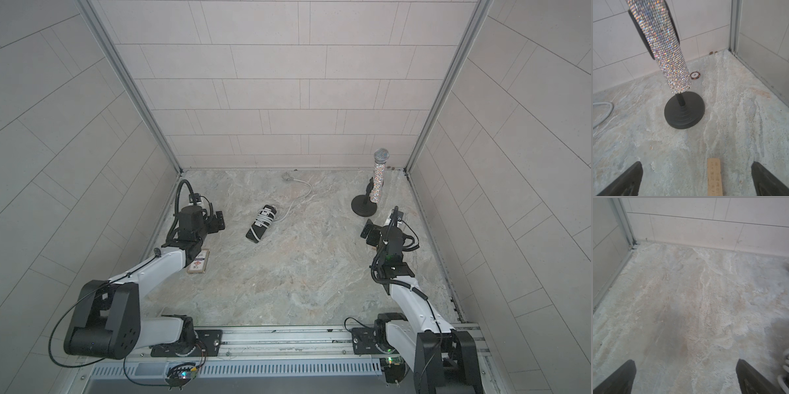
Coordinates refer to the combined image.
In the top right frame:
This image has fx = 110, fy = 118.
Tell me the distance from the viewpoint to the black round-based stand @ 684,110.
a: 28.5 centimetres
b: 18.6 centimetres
a: 28.5 centimetres
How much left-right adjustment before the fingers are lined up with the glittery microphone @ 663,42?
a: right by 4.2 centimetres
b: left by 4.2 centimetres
b: left by 4.2 centimetres
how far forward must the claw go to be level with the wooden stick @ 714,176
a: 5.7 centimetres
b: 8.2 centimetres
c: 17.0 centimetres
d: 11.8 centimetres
a: 5.7 centimetres
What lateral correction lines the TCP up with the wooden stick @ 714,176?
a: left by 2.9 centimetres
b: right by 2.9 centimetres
b: right by 2.9 centimetres
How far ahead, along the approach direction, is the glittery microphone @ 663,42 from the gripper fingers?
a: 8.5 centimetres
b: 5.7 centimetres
a: 8.5 centimetres
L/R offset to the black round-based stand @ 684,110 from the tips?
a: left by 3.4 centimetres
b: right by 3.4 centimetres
a: left by 3.4 centimetres
